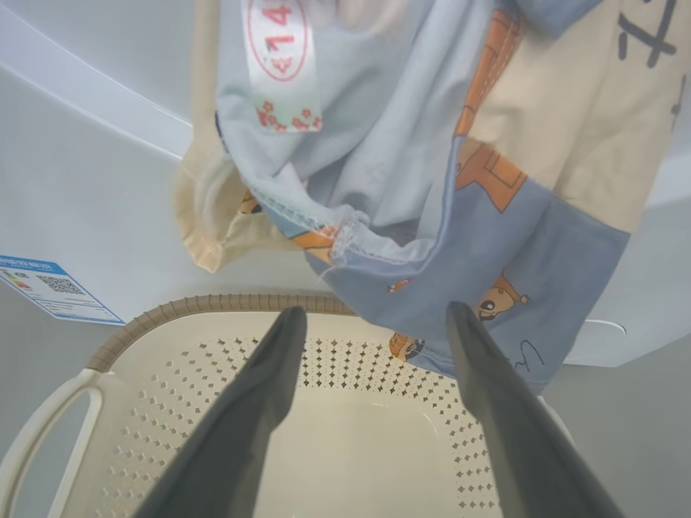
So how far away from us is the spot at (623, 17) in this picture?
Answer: about 0.108 m
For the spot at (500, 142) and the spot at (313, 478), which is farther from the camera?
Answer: the spot at (313, 478)
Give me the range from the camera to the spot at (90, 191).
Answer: about 0.201 m
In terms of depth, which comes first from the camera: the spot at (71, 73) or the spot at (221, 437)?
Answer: the spot at (221, 437)
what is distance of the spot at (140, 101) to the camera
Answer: about 0.168 m
